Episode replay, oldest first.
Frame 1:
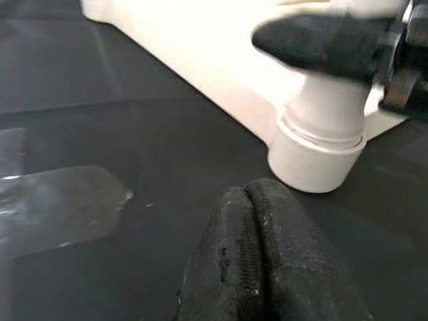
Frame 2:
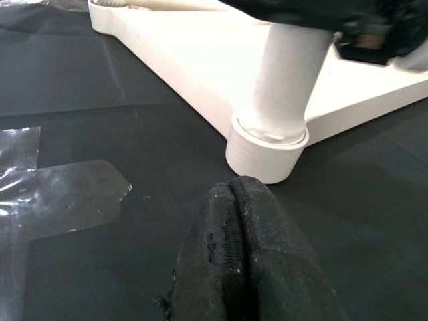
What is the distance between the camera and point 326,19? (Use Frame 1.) The camera is 14.7 cm from point 326,19.
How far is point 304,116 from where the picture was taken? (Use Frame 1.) The depth is 18.5 cm.
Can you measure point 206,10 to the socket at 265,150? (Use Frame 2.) Straight line: 35.2 cm.
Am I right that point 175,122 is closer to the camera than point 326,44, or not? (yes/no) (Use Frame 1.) no
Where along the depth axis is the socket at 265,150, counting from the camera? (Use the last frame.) Close to 17.8 cm.
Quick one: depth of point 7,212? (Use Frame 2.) Depth: 14.9 cm.
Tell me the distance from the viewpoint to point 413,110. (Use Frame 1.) It's 15.0 cm away.
